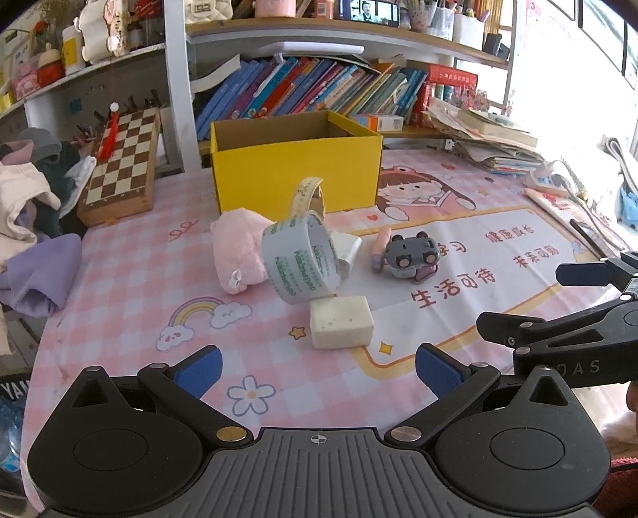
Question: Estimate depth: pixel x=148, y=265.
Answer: 348mm

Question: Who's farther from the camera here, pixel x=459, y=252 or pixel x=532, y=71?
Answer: pixel x=532, y=71

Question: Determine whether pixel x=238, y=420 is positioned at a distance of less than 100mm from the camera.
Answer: no

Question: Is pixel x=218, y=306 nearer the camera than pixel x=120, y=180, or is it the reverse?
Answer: pixel x=218, y=306

